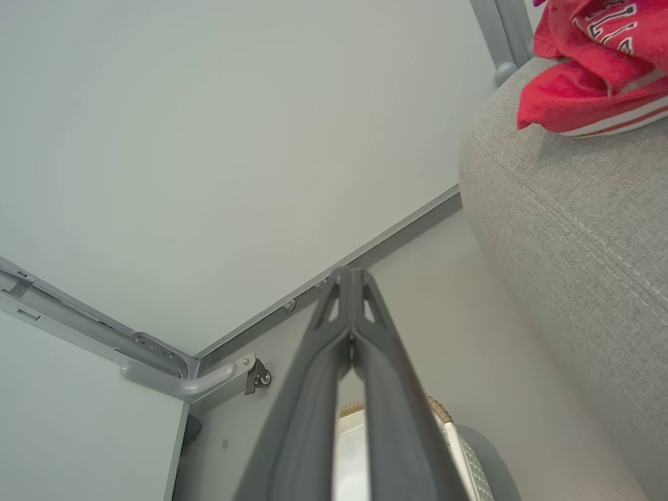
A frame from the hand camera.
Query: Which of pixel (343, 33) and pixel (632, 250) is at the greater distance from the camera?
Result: pixel (343, 33)
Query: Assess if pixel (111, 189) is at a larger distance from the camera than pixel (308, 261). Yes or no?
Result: no
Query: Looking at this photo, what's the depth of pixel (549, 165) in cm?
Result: about 24.6 centimeters
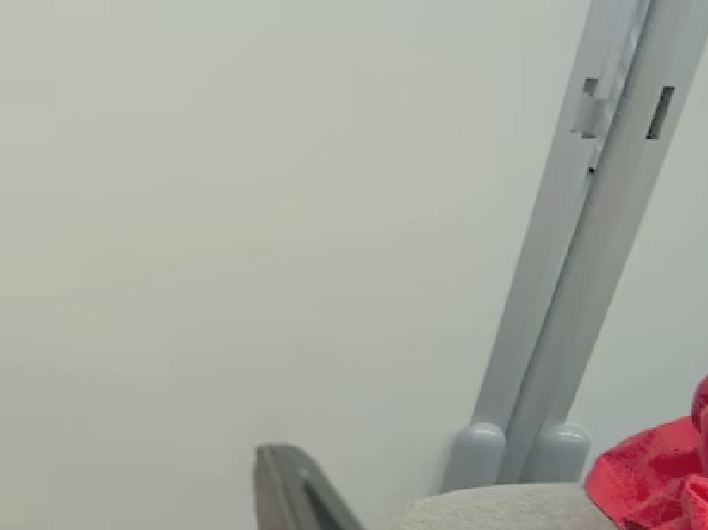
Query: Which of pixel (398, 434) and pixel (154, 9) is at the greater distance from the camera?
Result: pixel (398, 434)
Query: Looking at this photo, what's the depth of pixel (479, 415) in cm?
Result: about 74.9 centimeters
